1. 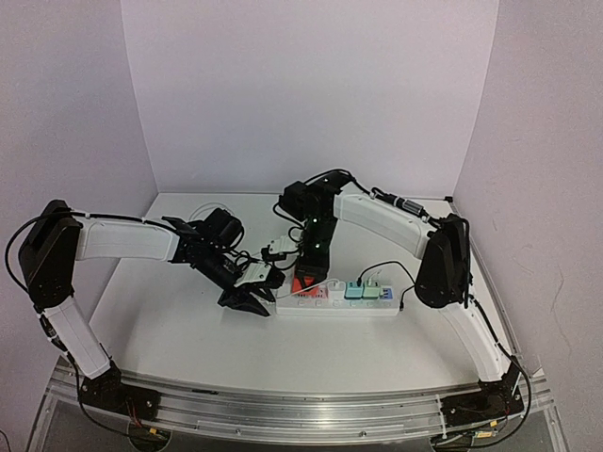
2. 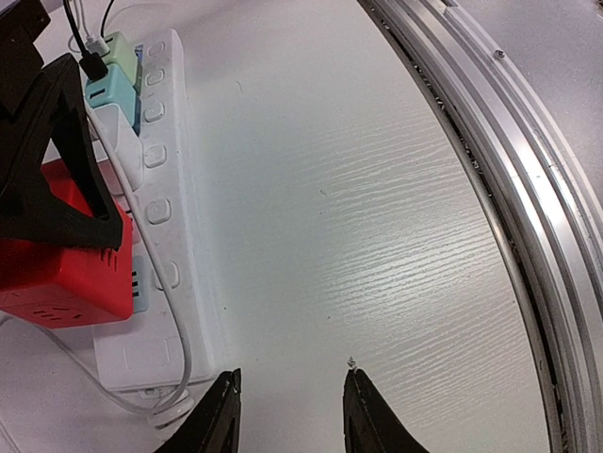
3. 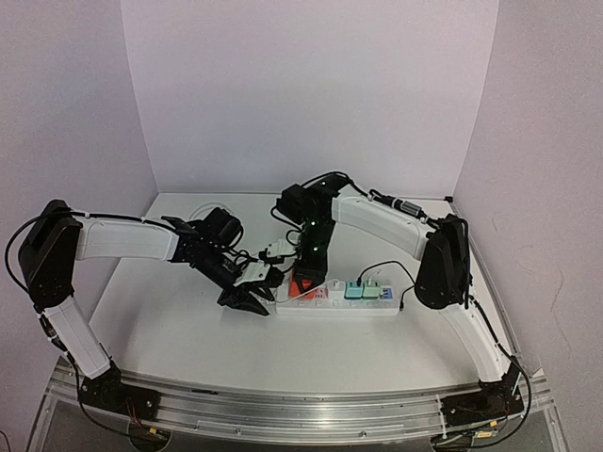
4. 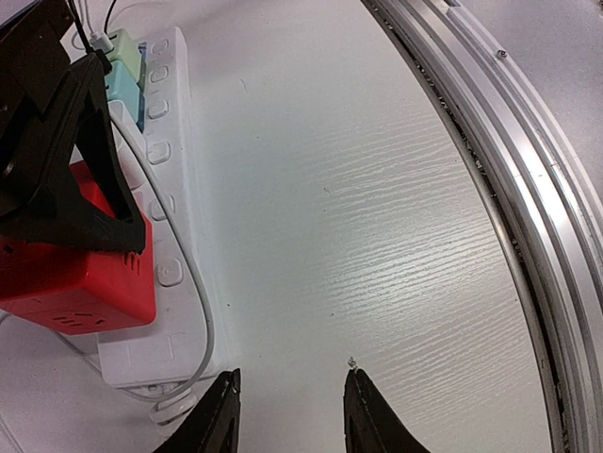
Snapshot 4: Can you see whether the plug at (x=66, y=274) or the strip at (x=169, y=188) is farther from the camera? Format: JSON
{"answer": "strip"}
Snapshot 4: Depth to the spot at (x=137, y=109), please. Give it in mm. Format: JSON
{"answer_mm": 204}
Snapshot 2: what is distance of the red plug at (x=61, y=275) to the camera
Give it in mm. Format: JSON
{"answer_mm": 92}
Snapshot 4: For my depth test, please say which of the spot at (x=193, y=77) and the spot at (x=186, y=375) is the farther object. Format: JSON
{"answer": "spot at (x=193, y=77)"}
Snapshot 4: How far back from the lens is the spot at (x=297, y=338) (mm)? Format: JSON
{"answer_mm": 187}
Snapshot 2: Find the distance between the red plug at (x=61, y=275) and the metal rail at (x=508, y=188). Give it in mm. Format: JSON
{"answer_mm": 271}
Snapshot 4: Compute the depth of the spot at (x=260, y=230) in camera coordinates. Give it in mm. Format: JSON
{"answer_mm": 213}
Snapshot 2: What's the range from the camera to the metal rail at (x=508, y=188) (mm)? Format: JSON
{"answer_mm": 203}
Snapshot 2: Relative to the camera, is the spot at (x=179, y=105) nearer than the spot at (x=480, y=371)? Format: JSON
{"answer": false}
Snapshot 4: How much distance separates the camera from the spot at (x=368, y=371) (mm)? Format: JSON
{"answer_mm": 177}
